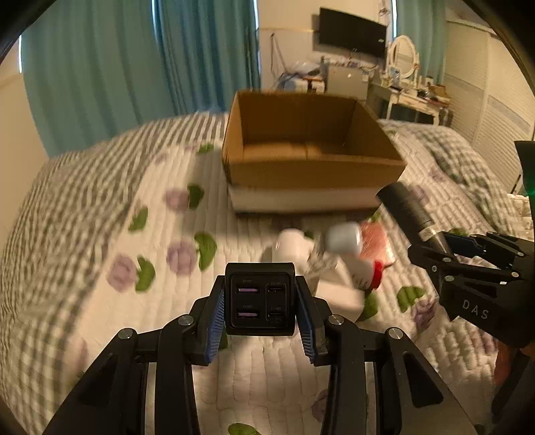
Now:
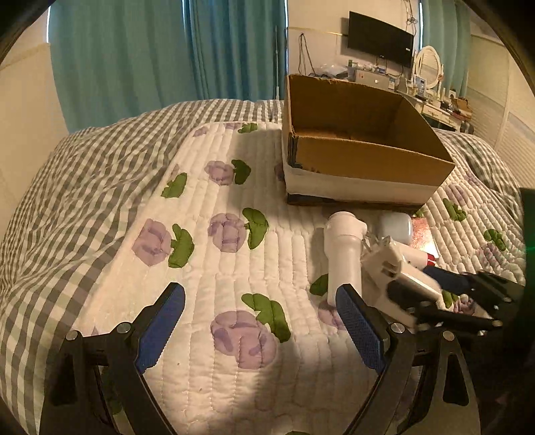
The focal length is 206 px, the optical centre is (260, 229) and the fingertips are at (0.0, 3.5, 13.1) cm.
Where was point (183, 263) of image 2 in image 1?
[147, 288]
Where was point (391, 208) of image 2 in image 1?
[344, 214]
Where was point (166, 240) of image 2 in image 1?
[132, 270]
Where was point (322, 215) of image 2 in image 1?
[270, 230]
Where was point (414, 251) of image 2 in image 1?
[359, 263]
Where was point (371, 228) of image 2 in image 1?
[321, 239]
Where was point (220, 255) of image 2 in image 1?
[176, 279]
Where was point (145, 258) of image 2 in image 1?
[117, 287]
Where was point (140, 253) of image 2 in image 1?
[113, 283]
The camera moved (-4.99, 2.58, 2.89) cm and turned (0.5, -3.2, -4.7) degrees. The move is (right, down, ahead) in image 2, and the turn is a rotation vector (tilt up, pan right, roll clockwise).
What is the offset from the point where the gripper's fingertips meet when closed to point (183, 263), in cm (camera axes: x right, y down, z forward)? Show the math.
Same point in image 1: (147, 288)
Lens distortion: too large to triangulate
Depth ≈ 17.3 cm
Right of the camera ≈ -6.8 cm
Down from the camera ≈ 3.0 cm
From the fingertips = (right, down, depth) - fingertips = (-6.8, 3.0, 17.3) - (0.0, 3.5, 13.1) = (-6.8, -0.5, 4.2) cm
Between the fingers? no
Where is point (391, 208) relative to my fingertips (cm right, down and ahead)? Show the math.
Same point in image 1: (344, 214)
Lens distortion: too large to triangulate
Depth ≈ 25.0 cm
Right of the camera ≈ 18.7 cm
Down from the camera ≈ -2.9 cm
From the fingertips = (right, down, depth) - fingertips = (18.7, -2.9, 25.0) - (0.0, 3.5, 13.1) = (18.7, -6.4, 11.9) cm
Between the fingers? no
